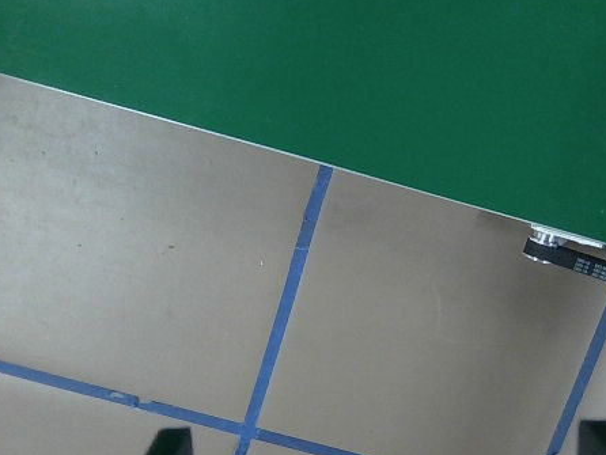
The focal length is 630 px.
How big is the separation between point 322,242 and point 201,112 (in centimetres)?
14.3

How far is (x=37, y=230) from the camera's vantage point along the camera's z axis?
0.475 meters

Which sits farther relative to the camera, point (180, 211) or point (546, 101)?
point (180, 211)

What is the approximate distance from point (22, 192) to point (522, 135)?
1.148 feet

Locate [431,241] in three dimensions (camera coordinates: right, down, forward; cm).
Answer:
(9.5, 1.0, 46.4)

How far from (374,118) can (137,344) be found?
0.845 ft

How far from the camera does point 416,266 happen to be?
0.469 m

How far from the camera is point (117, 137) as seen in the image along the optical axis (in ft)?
1.496

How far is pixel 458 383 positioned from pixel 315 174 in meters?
0.198

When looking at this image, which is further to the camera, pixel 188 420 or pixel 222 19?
pixel 188 420

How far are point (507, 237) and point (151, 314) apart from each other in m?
0.273

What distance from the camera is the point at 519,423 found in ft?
1.624

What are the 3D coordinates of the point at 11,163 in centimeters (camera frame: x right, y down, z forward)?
(-20.9, -4.6, 46.4)

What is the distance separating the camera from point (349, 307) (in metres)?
0.478

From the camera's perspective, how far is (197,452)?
1.678 feet

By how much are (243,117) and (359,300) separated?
6.93 inches

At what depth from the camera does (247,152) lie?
454 mm

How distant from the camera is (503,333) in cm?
47.9

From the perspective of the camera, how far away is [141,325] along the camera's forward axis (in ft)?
1.604

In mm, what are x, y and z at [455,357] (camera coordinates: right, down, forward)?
(118, 100, 484)

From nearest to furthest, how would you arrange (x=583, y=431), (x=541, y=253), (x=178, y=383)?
(x=583, y=431)
(x=541, y=253)
(x=178, y=383)

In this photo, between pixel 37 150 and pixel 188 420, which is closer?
pixel 37 150

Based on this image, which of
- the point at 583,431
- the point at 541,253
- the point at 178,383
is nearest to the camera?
the point at 583,431
